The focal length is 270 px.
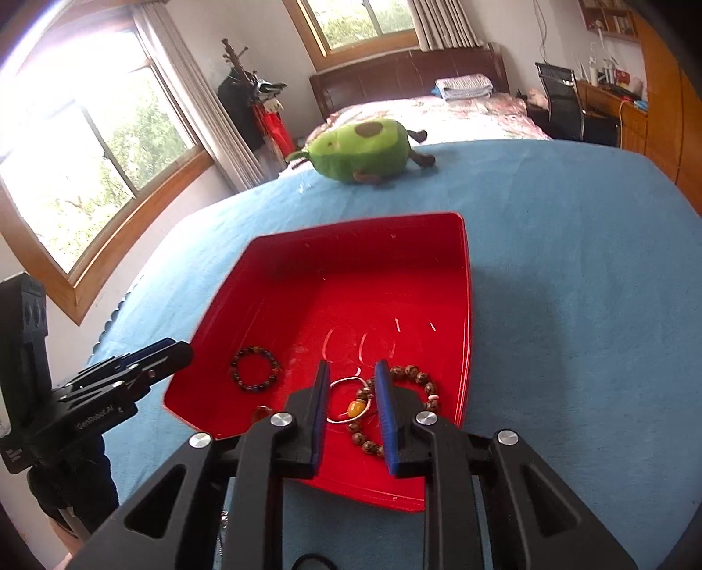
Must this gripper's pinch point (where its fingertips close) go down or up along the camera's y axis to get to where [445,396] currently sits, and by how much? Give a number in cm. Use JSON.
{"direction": "down", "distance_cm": 3.9}

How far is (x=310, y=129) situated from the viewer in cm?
232.3

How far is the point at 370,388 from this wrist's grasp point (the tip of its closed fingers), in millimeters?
92

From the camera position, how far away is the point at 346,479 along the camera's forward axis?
171mm

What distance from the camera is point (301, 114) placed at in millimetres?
2205

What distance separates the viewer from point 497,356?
0.19 metres

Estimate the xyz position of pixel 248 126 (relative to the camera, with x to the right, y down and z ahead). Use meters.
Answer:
(-0.836, -1.416, 1.777)

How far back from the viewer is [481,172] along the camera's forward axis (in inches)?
13.95

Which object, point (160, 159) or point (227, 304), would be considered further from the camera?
point (160, 159)

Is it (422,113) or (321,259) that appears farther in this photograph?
(422,113)

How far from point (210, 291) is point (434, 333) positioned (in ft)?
1.16

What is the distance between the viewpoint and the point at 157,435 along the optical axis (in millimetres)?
252

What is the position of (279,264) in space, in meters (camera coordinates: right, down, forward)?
(-0.091, -0.044, 0.335)

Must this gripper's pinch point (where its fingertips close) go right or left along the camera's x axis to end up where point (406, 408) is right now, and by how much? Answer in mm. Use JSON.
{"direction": "right", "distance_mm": 18}

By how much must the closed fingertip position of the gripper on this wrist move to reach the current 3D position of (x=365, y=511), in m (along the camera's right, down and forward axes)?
(0.010, 0.120, 0.023)

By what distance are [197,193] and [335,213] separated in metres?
1.64

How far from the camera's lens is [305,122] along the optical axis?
7.432 ft

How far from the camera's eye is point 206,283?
426 mm

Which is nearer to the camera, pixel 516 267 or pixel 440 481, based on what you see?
pixel 440 481

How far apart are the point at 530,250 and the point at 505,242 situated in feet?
0.10

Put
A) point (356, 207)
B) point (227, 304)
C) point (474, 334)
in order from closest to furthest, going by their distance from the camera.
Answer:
1. point (474, 334)
2. point (227, 304)
3. point (356, 207)

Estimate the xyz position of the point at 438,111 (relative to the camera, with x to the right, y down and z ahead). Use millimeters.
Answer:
(630, -1347, 1527)

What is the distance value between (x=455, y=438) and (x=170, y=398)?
25.1cm

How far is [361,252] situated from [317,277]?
2.75 inches

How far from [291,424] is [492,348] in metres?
0.18

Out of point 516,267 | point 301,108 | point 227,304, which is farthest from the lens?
point 301,108

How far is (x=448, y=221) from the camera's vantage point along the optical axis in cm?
22.3
